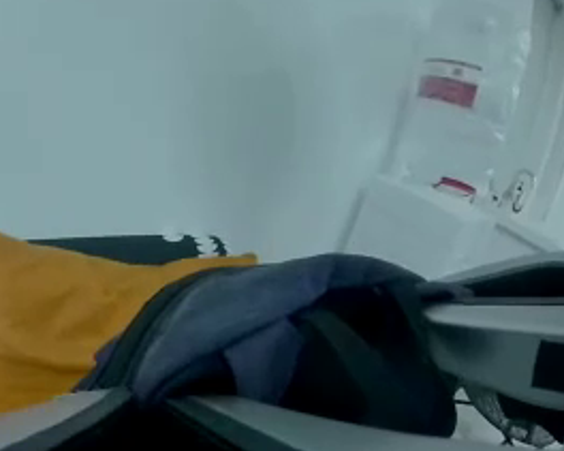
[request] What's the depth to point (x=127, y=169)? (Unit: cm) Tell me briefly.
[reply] It's roughly 52.3 cm from the lens.
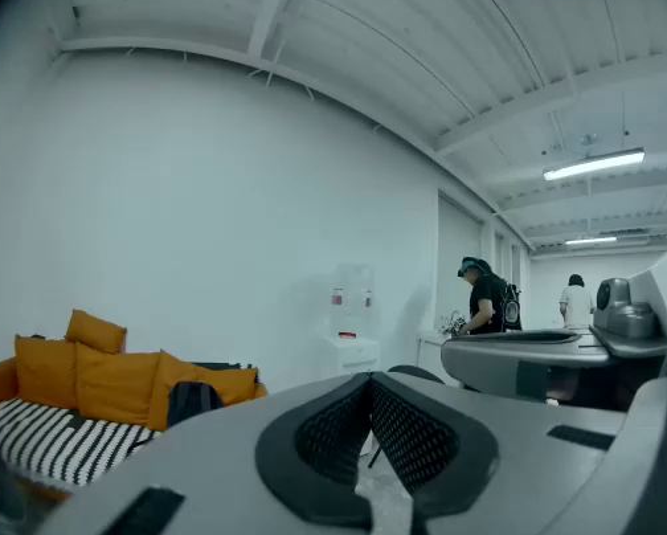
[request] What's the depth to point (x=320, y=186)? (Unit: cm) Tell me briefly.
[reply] It's roughly 142.8 cm from the lens.
